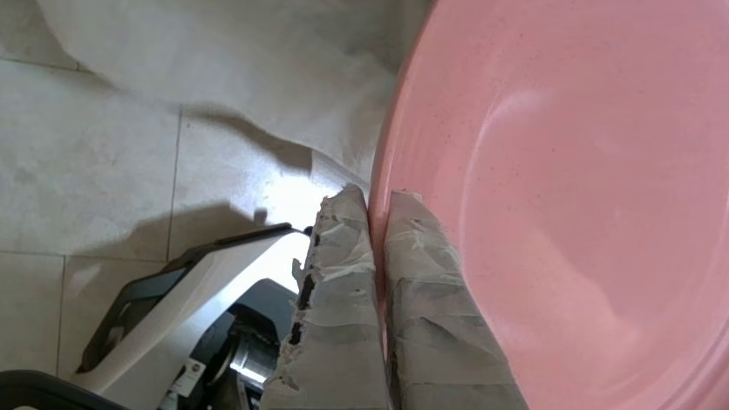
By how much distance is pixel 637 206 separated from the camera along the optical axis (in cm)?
19.5

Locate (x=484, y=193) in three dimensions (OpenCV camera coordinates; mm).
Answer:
(35, -3, 170)

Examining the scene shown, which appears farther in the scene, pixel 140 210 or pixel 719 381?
pixel 140 210

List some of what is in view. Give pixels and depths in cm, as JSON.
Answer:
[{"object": "plate", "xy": [641, 210], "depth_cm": 19.6}]

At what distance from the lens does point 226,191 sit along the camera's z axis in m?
1.098

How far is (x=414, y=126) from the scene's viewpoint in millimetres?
148

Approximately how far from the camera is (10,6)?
93.8cm

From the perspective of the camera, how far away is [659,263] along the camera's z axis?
0.202m

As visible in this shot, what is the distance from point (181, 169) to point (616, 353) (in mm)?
976

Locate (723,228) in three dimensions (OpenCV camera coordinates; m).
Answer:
(0.128, 0.009, 0.210)

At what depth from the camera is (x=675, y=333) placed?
0.206 m

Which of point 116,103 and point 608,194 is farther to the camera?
point 116,103

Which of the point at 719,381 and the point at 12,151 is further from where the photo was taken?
the point at 12,151

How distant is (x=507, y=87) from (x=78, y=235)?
1.013 m

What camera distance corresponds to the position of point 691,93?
196 mm

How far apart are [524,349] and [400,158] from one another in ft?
0.266

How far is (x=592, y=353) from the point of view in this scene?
19.4 cm

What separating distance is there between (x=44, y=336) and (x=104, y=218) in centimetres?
24.5
